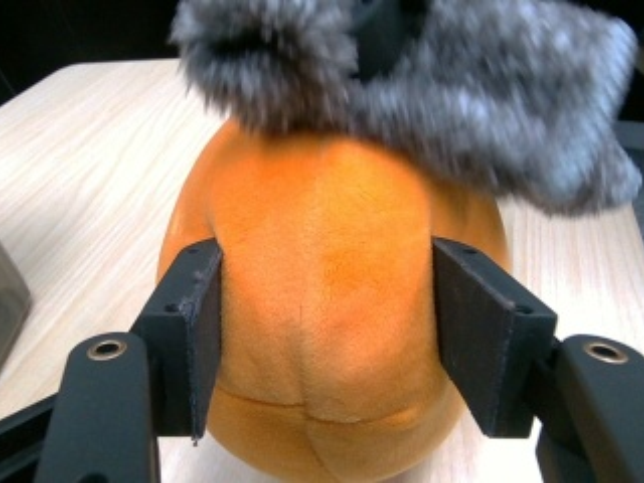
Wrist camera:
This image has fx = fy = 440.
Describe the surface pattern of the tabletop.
The tabletop is pale with a fine, streaky wood grain.
how far away is the orange plush at (325, 262) from the camera in this shot
(in cm)
8.0 cm
From this vantage point, how far off is the spot at pixel (556, 234) (cm)?
24.0 cm
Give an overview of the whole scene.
A soft, rounded orange plush sits between two black gripper fingers above a light wood-grain table. A fuzzy grey item is at the top of the view, partly in front of the plush. The background at the top is dark.
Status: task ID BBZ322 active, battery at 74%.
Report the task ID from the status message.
BBZ322
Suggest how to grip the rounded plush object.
Squeeze gently from both sides.
